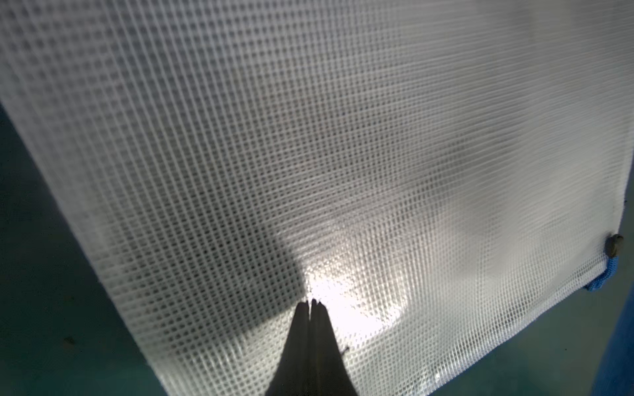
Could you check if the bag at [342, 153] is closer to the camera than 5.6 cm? No
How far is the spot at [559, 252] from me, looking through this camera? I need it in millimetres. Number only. 157
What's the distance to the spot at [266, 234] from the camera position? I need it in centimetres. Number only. 9.1
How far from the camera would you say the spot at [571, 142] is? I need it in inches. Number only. 5.1
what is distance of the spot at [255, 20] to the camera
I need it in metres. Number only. 0.070
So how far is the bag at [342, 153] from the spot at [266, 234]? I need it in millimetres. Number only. 43
